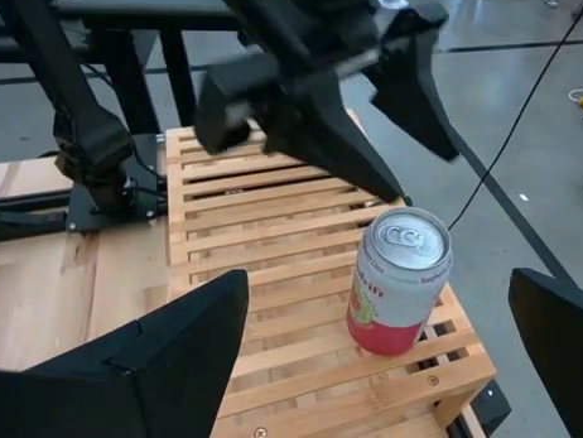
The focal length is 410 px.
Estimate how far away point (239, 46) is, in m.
2.68
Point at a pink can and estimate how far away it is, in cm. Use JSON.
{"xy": [395, 283], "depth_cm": 26.6}
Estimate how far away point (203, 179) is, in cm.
47.9
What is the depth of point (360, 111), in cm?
236.9
